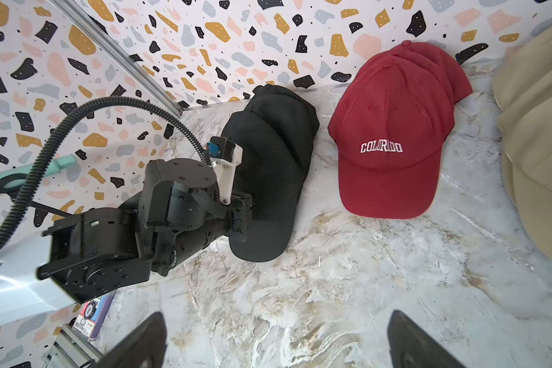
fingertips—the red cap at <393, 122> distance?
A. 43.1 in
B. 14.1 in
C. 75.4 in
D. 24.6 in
B
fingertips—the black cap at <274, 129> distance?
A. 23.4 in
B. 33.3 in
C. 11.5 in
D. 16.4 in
D
